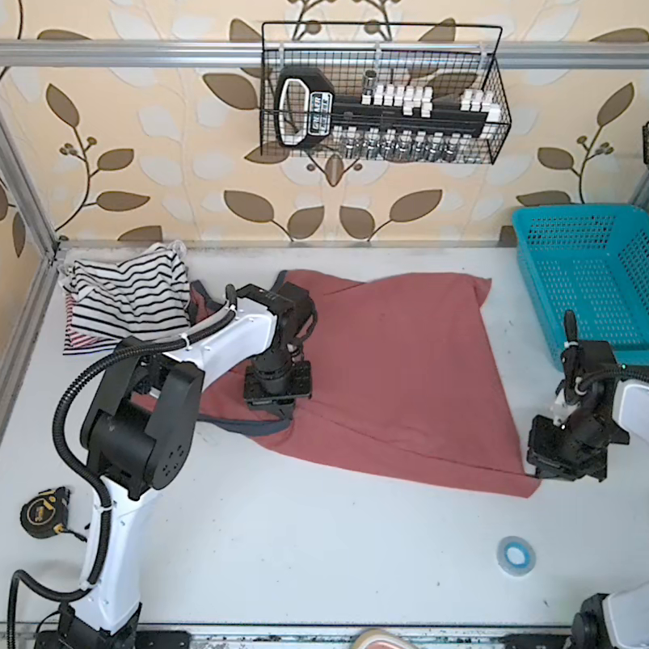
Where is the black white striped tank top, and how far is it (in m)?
(118, 301), 1.050 m
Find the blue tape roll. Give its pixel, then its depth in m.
(516, 558), 0.842 m
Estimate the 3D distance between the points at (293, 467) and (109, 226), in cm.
64.1
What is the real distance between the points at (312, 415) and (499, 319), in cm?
41.3
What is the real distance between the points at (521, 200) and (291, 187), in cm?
46.0
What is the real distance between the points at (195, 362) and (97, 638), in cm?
32.7
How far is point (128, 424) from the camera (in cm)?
56.9
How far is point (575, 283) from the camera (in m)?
1.170
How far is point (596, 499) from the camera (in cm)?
89.3
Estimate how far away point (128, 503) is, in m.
0.580
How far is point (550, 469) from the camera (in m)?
0.813
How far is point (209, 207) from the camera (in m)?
1.195
